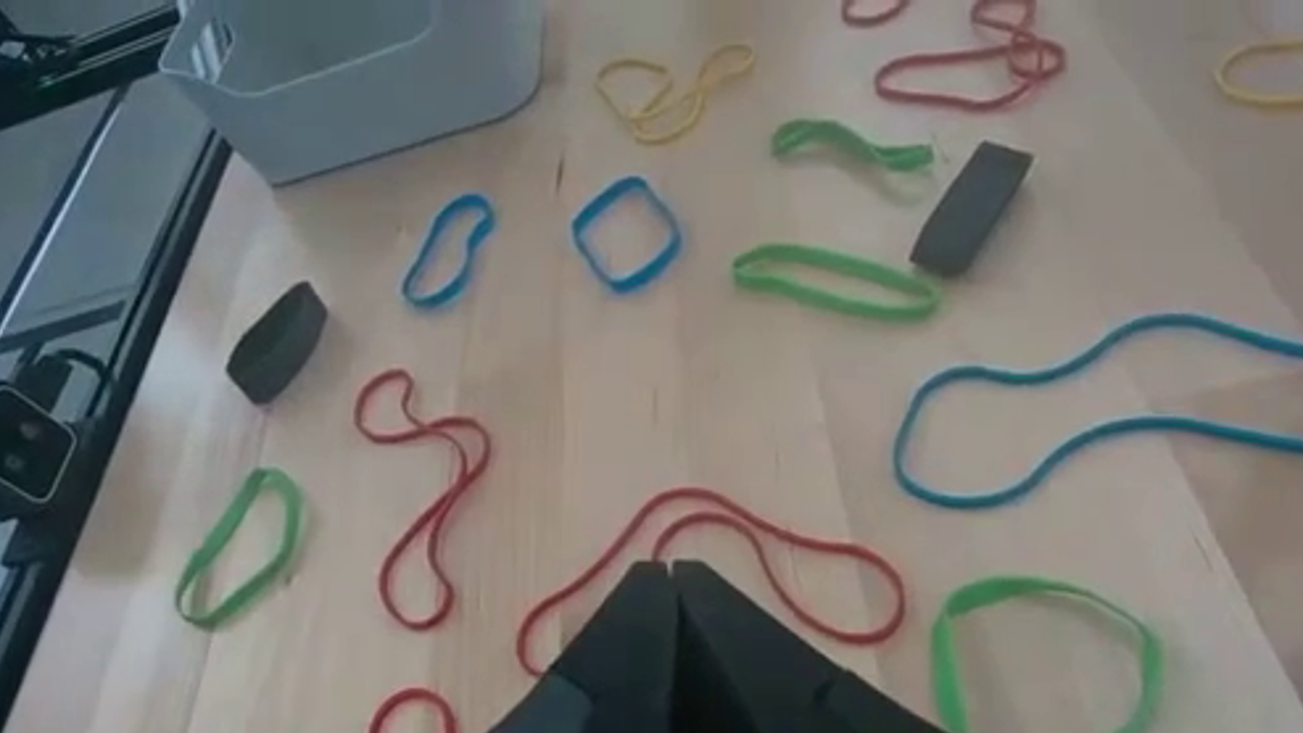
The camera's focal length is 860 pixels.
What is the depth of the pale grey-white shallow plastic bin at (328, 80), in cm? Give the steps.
Actual size ≈ 18.7 cm
Edge pixels: (183, 92), (534, 92)
Size in the image = 534 - 183 = 351 px
Distance from the camera = focal length · actual size / size in the image = 860 · 18.7 / 351 = 45.8 cm
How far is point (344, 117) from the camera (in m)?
0.46
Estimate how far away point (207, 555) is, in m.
0.35
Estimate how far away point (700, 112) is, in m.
0.41
